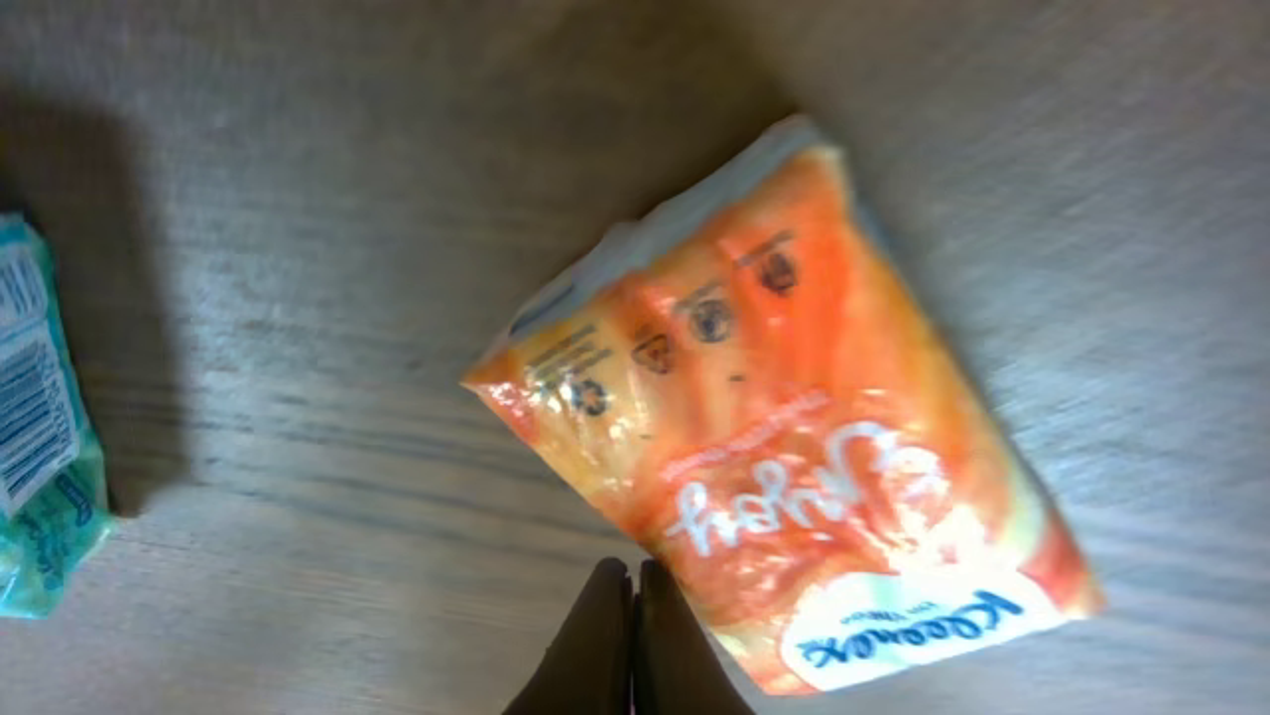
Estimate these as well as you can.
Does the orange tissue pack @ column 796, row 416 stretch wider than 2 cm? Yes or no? Yes
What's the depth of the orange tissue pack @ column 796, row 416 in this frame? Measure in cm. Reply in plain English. The picture puts the orange tissue pack @ column 796, row 416 at a depth of 8.5 cm.
